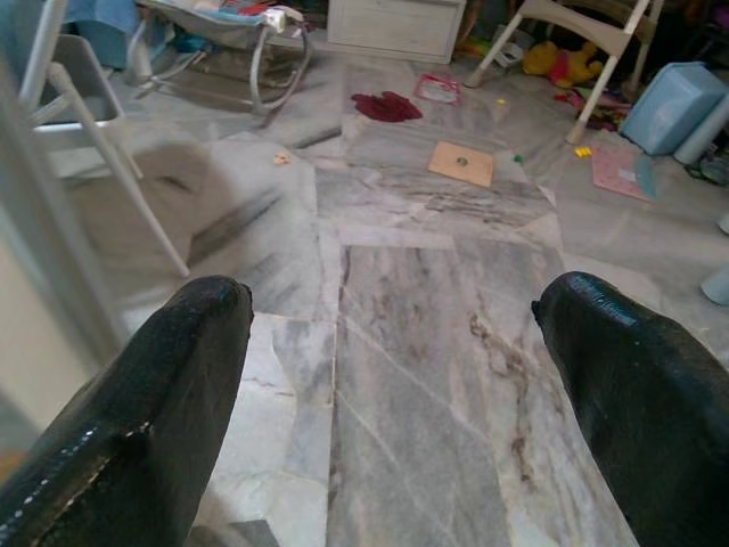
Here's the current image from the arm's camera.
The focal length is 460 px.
Camera distance of the spot at pixel <304, 449>?
A: 127.1 centimetres B: 82.6 centimetres
Answer: B
Is the spot at pixel <603, 413> nearer to the point the photo was taken from than the spot at pixel <445, 308>?
A: Yes B: No
Answer: A
In this picture, how far from the camera is the spot at pixel <259, 211>?
A: 65.7 centimetres B: 35.1 centimetres C: 18.7 centimetres D: 123.1 centimetres
Answer: D
